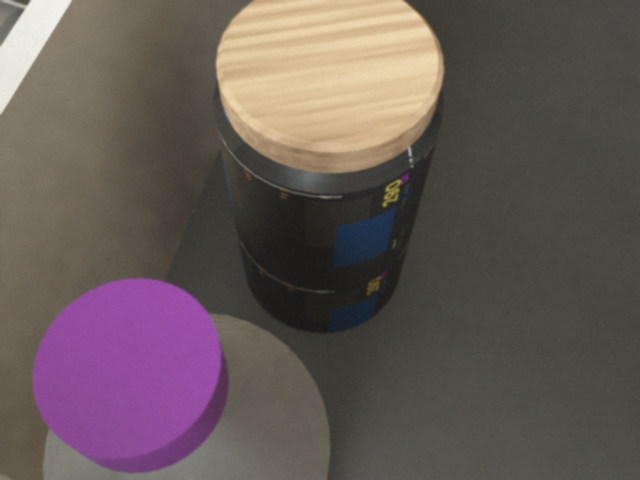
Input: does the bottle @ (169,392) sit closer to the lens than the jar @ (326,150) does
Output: Yes
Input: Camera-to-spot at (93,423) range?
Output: 107 mm
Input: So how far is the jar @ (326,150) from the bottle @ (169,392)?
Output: 110 mm
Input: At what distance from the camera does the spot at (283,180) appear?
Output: 219 mm
